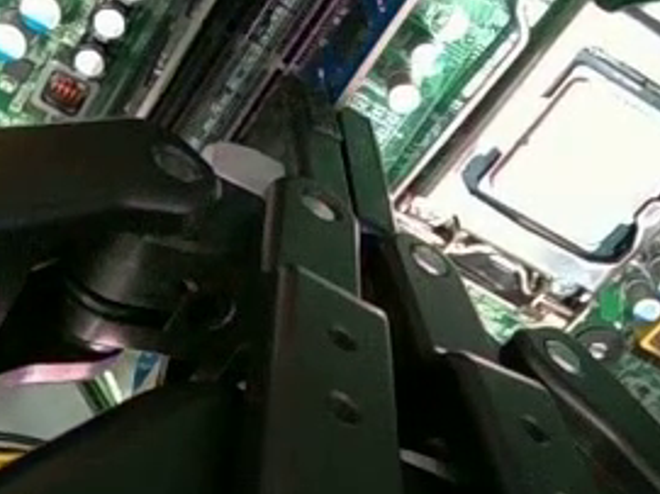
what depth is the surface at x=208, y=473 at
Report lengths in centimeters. approximately 8.2 centimeters
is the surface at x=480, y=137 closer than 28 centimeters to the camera yes
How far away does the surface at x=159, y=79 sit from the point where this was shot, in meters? approximately 0.168 meters
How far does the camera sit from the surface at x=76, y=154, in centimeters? approximately 10.8 centimeters
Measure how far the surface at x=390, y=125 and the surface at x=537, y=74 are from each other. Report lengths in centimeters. approximately 3.0 centimeters
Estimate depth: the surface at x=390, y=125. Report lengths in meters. approximately 0.197 meters
